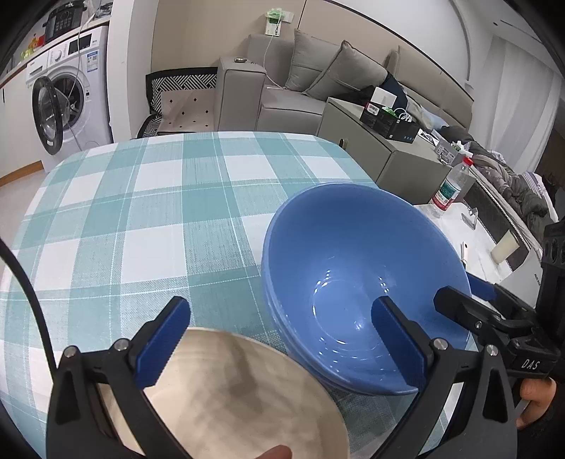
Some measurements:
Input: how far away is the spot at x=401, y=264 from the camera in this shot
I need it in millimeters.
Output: 190 mm
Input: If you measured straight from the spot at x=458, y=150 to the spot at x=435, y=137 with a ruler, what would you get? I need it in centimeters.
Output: 91 cm
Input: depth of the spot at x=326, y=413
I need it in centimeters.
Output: 12 cm
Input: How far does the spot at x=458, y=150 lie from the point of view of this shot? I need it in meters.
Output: 0.57 m
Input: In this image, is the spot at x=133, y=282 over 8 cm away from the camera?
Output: yes
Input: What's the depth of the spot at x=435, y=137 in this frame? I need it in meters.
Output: 1.21 m
